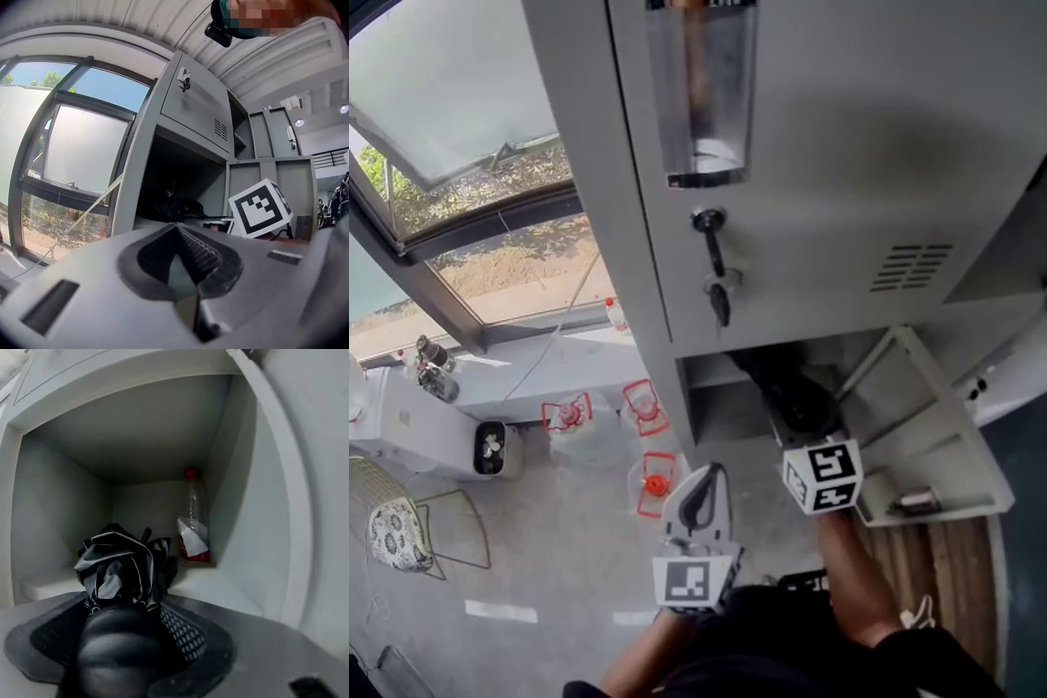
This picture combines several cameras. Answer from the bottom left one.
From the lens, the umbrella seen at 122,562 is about 9 centimeters away.
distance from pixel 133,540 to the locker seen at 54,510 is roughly 17 centimeters
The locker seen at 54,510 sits 17 centimeters from the camera.
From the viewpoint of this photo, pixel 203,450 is 28 centimeters away.
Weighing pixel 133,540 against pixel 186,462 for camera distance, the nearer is pixel 133,540.
